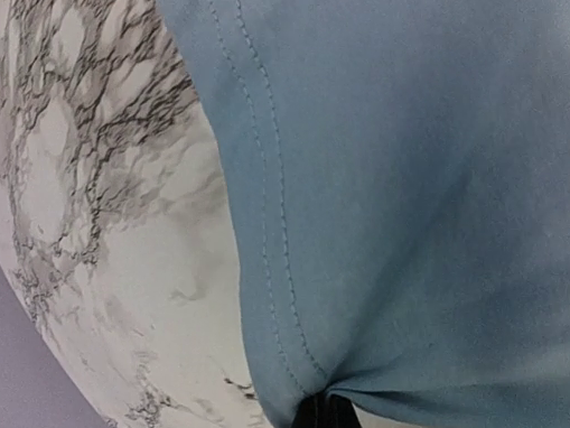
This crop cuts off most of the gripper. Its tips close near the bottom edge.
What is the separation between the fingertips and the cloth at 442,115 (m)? approx 0.080 metres
